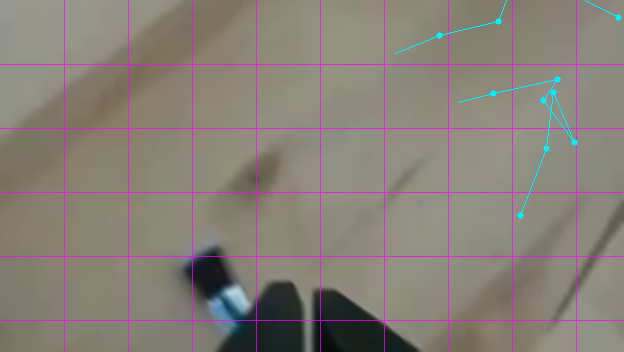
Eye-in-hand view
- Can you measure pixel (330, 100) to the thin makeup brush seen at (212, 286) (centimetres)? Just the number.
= 6.1
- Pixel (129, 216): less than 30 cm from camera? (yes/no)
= yes
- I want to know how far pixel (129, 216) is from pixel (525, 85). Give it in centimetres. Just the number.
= 12.5
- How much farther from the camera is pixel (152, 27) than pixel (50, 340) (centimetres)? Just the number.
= 3.2
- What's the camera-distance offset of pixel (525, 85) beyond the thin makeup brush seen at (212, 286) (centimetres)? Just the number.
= 5.2
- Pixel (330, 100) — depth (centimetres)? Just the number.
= 18.4
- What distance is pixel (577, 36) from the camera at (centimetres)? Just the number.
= 22.3
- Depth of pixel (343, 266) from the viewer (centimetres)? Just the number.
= 17.0
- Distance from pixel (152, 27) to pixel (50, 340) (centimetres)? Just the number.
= 8.3
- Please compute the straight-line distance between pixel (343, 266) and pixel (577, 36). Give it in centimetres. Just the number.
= 11.4
